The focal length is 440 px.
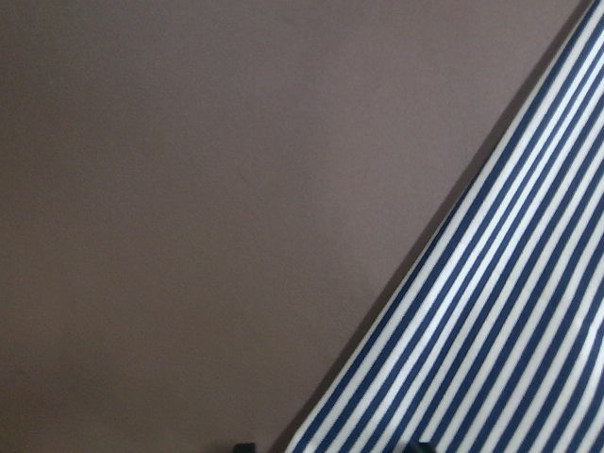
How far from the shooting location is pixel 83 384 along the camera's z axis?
15.9cm

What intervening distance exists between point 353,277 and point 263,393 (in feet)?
0.17

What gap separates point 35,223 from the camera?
167 millimetres

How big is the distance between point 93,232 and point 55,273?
0.02m

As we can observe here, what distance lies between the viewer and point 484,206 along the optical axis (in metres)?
0.17

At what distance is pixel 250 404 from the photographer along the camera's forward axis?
6.23 inches

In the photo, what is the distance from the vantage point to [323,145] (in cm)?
17.0

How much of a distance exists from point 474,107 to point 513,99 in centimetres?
1.6

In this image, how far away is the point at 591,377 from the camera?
158 millimetres

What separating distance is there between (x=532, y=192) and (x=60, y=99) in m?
0.19

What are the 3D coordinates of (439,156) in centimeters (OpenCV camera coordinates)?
(5.3, -2.8, 16.9)

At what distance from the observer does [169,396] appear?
0.521 feet

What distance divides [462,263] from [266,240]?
74 millimetres

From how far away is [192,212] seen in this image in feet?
0.55

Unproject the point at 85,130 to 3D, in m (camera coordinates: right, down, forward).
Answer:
(-0.085, -0.038, 0.171)

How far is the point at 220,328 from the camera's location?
16.2cm

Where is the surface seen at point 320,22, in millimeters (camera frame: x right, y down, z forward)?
(7, -83, 177)

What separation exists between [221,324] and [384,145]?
9.2 cm
